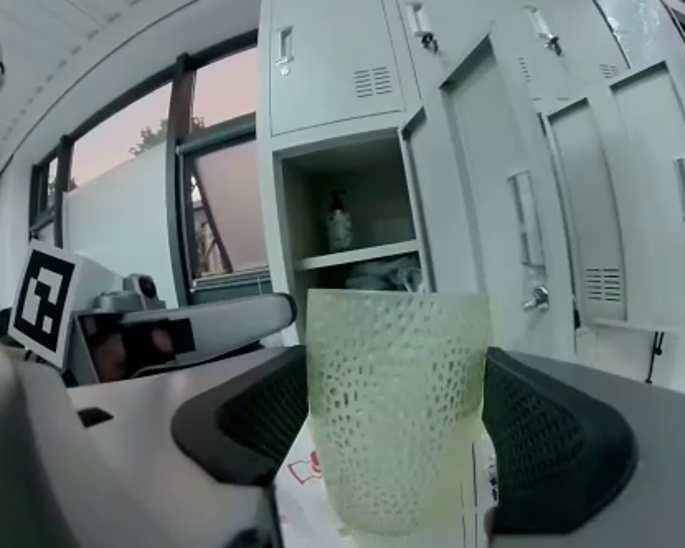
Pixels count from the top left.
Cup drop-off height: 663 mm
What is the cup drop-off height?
The cup drop-off height is 663 mm.

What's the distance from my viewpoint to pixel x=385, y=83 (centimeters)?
37.4 cm.

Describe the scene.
A gripper with dark textured fingers holds a translucent, pale green textured cup in front of pale metal lockers. One open compartment has a pump bottle on its shelf, with some crumpled material below. Windows on the left show a pinkish sky, and a black-and-white square marker is nearby.

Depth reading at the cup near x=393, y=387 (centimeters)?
7.8 cm.

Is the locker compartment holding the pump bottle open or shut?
The compartment with the pump bottle is open.

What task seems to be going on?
Gripping and moving a cup

